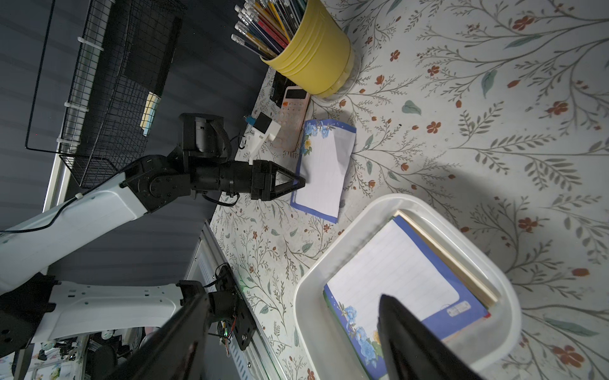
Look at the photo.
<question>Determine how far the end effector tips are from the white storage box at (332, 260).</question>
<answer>23.3 centimeters</answer>
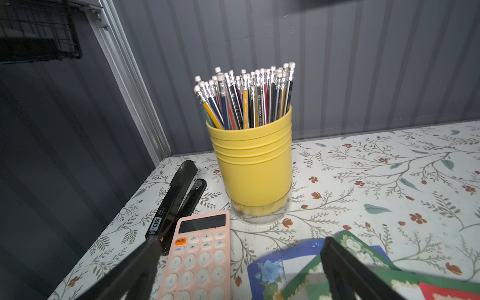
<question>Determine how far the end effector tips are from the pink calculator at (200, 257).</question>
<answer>15.8 centimeters</answer>
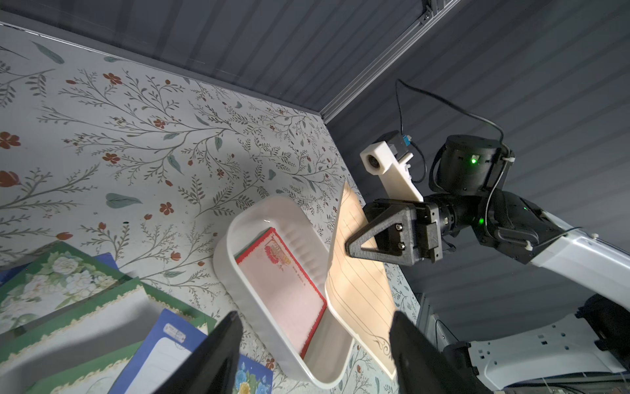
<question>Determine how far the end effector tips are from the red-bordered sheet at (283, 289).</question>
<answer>28.2 centimeters</answer>
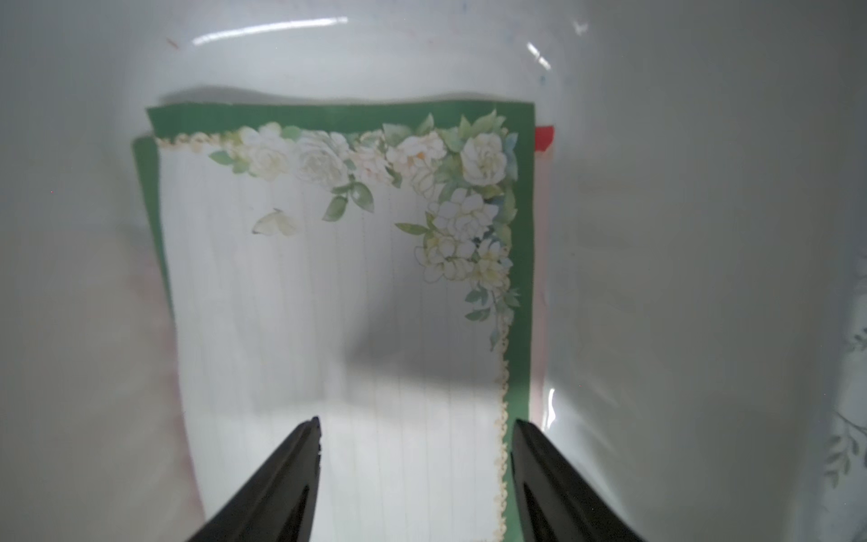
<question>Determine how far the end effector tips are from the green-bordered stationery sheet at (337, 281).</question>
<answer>5.5 centimeters</answer>
